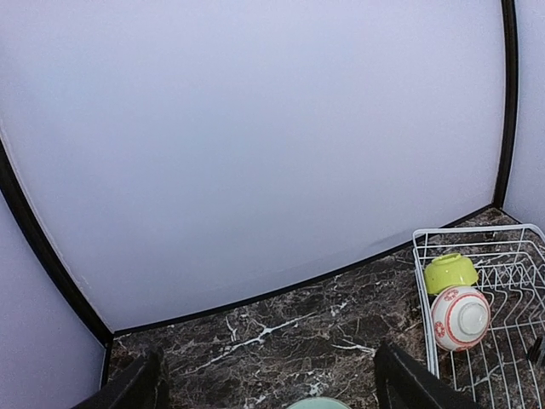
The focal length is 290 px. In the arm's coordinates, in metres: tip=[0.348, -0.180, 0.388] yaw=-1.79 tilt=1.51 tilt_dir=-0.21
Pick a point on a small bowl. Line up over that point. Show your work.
Small bowl: at (461, 310)
Spot straight below the gripper: below the image
Error right in the image ≈ 0.251 m
Error up in the image ≈ 0.185 m
Image right, in the arm's axes = (cos(yaw), sin(yaw)) = (cos(-1.79), sin(-1.79)) = (-0.217, -0.976)
Image up, in the arm's axes = (-sin(yaw), cos(yaw)) = (0.976, -0.217)
Move = error right × image right + error up × image up = 0.251 × (-0.217, -0.976) + 0.185 × (0.976, -0.217) = (0.126, -0.285) m
New position = tip + move = (0.348, -0.180) + (0.126, -0.285) = (0.474, -0.465) m
Length of the move = √(0.126² + (-0.285)²) = 0.312 m
Lined up to begin with (within 0.02 m)? 0.312 ≥ 0.02, so no
